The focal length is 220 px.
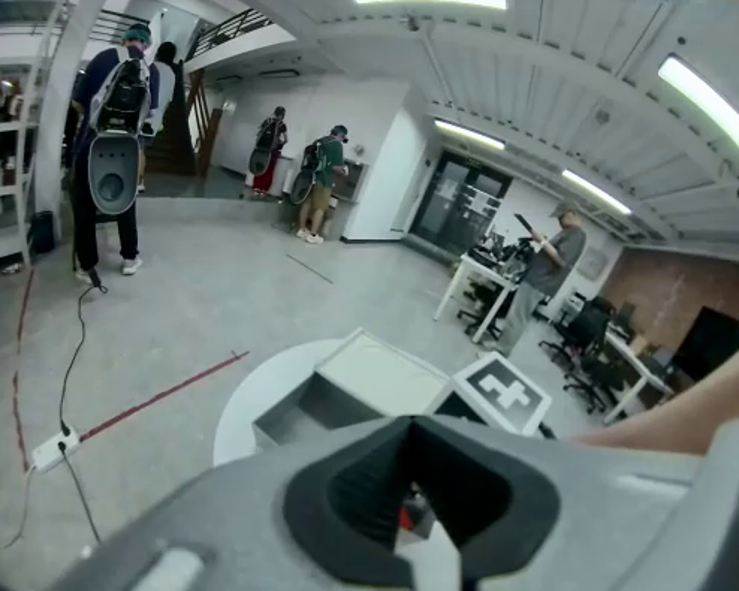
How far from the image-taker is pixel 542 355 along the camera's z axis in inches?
106.89

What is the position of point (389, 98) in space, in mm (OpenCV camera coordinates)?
(220, -3166, 2958)

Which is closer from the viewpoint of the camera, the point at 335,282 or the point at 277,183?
the point at 335,282

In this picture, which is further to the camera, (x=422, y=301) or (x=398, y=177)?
(x=398, y=177)

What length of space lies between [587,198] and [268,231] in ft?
18.215

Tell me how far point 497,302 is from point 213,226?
343.0cm

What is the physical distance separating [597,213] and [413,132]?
13.644 ft

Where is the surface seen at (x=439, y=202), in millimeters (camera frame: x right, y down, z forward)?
(1629, -2263, 5051)

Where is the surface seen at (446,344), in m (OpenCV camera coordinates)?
(0.757, 0.491, 2.102)

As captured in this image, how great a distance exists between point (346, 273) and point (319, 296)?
77.5 cm

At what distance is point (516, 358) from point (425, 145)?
4313 mm

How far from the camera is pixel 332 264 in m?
2.847

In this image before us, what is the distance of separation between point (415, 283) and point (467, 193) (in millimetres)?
3074

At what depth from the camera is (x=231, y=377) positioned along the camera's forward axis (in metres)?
1.060

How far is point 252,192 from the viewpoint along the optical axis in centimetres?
345.6

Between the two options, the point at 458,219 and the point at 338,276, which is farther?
the point at 458,219

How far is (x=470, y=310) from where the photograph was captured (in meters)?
3.090

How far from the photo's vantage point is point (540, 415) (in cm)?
11.2

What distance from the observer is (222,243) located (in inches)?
89.30

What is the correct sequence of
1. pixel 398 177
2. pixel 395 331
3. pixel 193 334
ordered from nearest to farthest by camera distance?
pixel 193 334 → pixel 395 331 → pixel 398 177

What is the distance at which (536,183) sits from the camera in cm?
364.8

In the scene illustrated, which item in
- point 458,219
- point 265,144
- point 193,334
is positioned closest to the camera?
point 193,334

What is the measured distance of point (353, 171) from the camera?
337.1 cm
